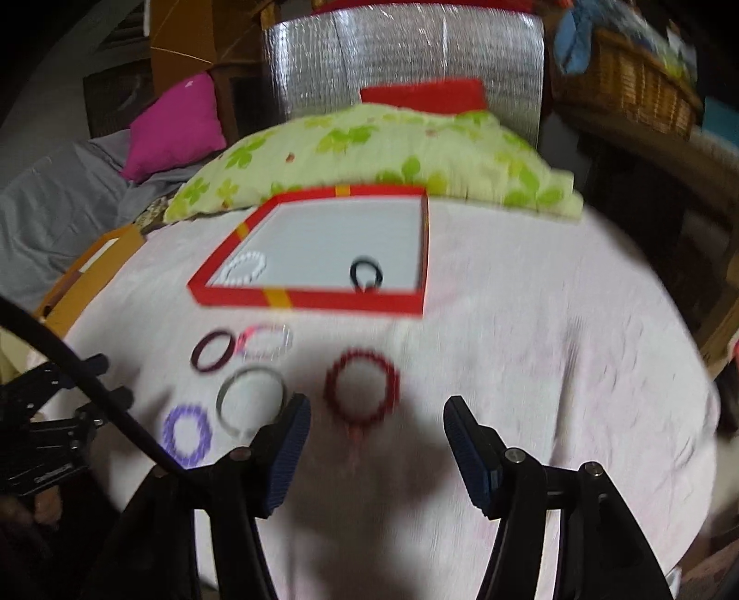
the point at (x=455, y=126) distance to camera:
438 mm
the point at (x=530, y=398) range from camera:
196 mm
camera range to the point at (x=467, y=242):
350 mm
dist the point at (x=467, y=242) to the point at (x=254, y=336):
283 mm
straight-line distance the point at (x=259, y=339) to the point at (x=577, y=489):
262 mm
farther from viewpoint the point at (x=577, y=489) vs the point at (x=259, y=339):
The point at (x=259, y=339)
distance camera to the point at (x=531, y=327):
247 mm
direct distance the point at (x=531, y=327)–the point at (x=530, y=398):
81 mm
